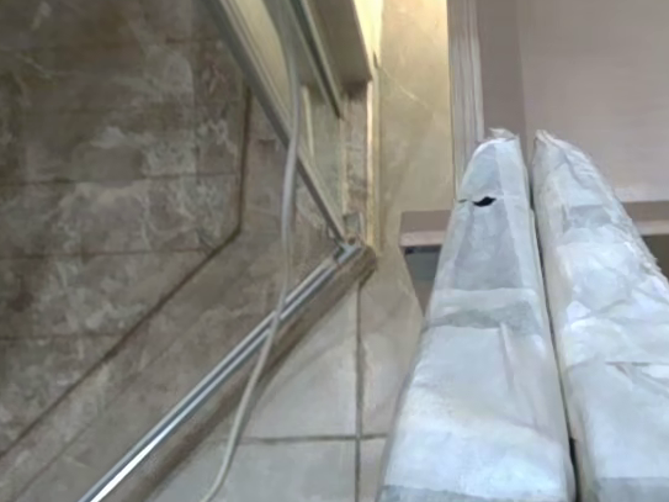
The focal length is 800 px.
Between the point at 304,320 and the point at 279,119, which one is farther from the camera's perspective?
the point at 304,320

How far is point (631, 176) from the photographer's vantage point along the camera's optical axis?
52.4 centimetres

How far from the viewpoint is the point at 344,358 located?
30.54 inches

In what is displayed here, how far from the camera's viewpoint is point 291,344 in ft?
2.547

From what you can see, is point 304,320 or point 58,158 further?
point 58,158

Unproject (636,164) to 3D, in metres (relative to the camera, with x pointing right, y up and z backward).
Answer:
(0.204, 0.058, -0.525)

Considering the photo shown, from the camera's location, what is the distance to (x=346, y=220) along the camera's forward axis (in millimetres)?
782

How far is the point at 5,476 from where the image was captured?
759 mm

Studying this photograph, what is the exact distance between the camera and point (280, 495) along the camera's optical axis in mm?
738

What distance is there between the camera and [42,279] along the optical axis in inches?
32.11

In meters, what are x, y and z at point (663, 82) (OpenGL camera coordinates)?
(0.231, 0.119, -0.540)

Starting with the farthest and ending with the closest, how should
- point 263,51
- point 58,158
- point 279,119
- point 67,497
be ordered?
point 58,158
point 67,497
point 279,119
point 263,51

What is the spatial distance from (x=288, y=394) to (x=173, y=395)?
0.338 ft

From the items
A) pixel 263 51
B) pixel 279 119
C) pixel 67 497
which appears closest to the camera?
pixel 263 51

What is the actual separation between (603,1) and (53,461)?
23.92 inches

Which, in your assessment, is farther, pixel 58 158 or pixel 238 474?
pixel 58 158

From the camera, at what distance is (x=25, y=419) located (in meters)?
0.772

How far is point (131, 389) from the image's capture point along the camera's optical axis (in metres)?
0.770

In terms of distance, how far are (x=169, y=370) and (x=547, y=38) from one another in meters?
0.453

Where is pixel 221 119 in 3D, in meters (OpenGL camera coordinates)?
(-0.123, 0.139, -0.866)

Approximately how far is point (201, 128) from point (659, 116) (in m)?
0.495

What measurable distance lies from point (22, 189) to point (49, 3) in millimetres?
229

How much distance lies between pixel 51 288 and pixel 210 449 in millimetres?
221
